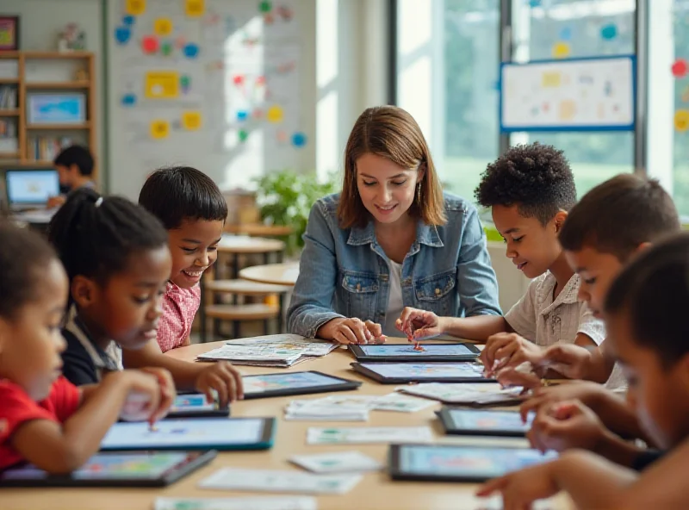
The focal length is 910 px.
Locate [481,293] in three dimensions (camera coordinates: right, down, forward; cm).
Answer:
(38, 11, 254)

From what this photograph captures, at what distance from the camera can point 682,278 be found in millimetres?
976

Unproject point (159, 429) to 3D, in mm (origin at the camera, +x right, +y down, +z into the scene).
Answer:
(-293, 276, 1442)

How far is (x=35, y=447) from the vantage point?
3.94 feet

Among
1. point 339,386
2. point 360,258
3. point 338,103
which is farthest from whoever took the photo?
point 338,103

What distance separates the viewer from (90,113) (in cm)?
771

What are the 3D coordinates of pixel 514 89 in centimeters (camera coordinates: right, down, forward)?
(116, -113, 621)

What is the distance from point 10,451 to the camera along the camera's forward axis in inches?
48.5

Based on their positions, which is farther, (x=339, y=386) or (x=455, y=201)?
(x=455, y=201)

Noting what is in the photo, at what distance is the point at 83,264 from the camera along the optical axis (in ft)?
4.92

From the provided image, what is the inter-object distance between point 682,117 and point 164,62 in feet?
14.2

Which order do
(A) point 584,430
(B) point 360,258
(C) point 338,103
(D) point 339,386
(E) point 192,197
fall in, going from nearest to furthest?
(A) point 584,430 → (D) point 339,386 → (E) point 192,197 → (B) point 360,258 → (C) point 338,103

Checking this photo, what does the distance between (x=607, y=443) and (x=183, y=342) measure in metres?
1.40

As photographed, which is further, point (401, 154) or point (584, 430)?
point (401, 154)

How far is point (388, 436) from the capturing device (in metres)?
1.42

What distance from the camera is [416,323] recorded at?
2.30 m

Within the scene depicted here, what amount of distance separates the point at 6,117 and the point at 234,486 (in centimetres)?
735

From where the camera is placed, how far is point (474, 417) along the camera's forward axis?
1512 millimetres

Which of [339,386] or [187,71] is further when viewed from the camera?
[187,71]

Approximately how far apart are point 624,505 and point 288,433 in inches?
24.7

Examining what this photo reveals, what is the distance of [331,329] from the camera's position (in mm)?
2326

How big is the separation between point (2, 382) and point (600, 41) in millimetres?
5157

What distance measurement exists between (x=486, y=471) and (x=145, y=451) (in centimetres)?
50
